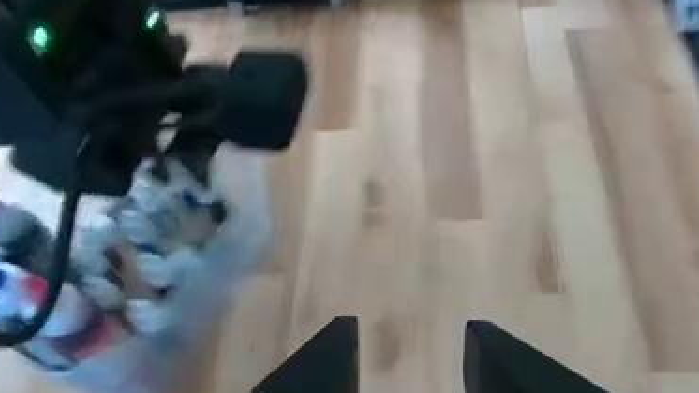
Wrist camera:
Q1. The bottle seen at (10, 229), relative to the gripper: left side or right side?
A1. I'd say left.

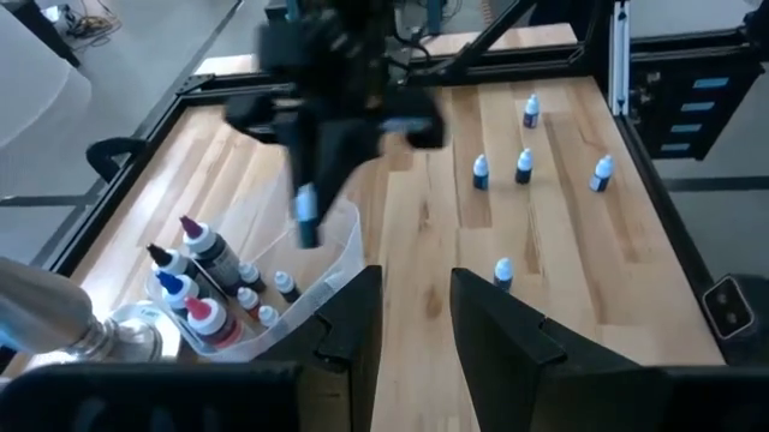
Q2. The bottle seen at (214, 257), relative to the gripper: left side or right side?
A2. I'd say left.

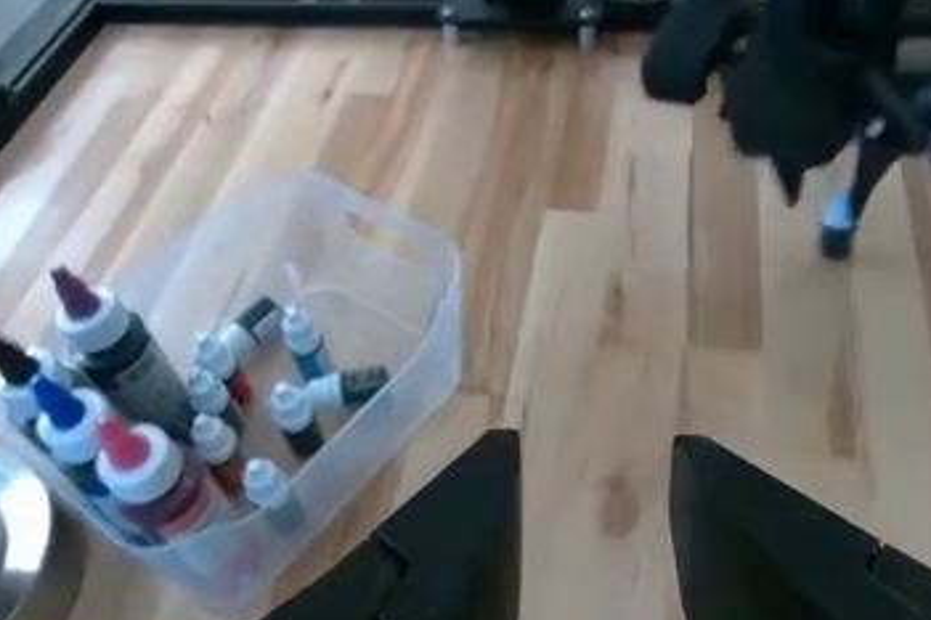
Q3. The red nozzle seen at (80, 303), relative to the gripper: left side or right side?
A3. I'd say left.

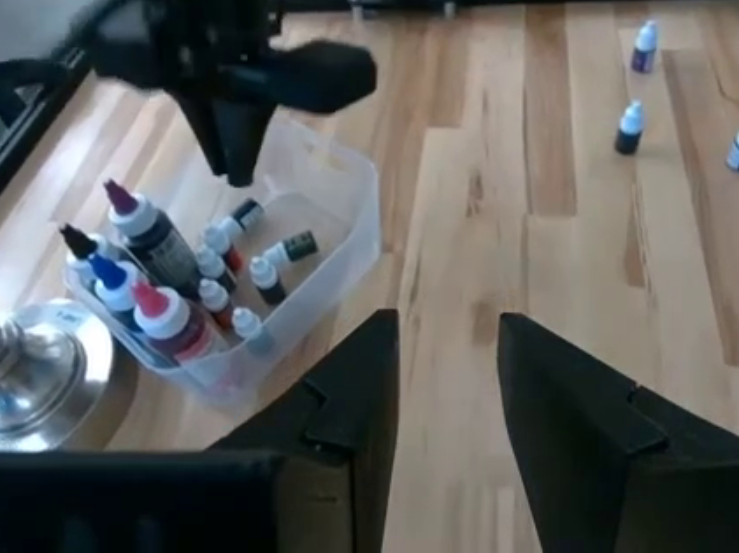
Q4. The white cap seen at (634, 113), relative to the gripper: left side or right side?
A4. I'd say right.

